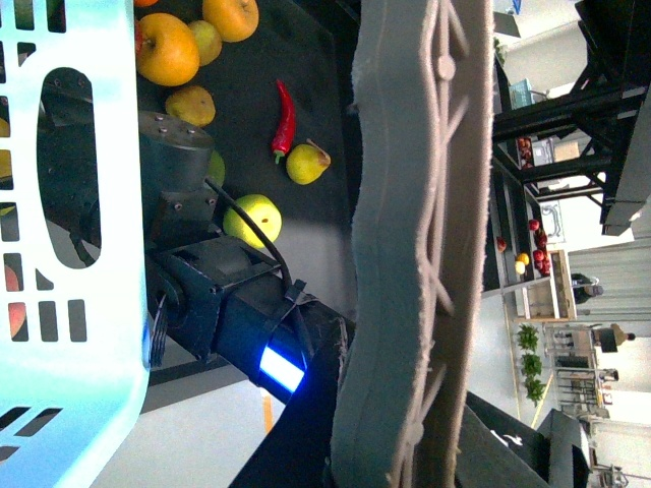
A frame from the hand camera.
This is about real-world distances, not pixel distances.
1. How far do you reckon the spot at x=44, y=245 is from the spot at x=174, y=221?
about 73 mm
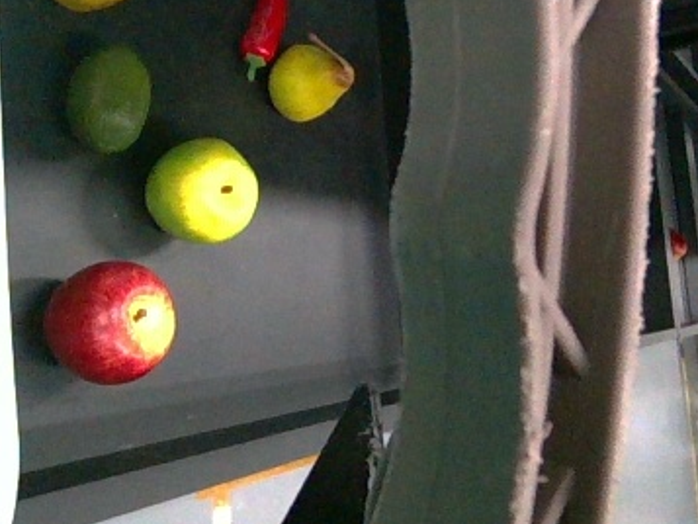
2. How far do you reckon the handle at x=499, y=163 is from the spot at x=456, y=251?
about 8 mm
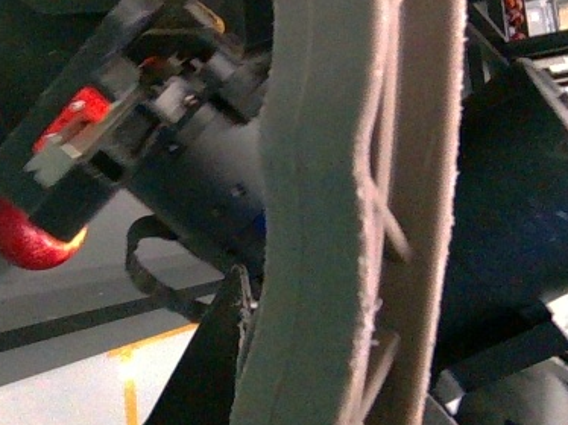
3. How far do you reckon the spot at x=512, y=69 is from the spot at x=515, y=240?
about 42 mm
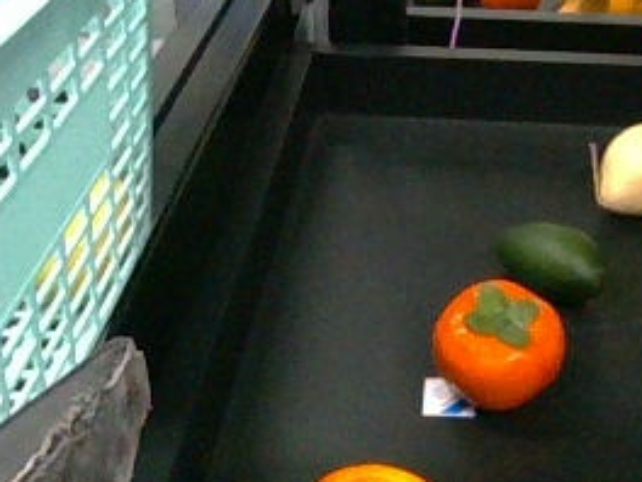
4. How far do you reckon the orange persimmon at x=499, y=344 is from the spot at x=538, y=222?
about 223 mm
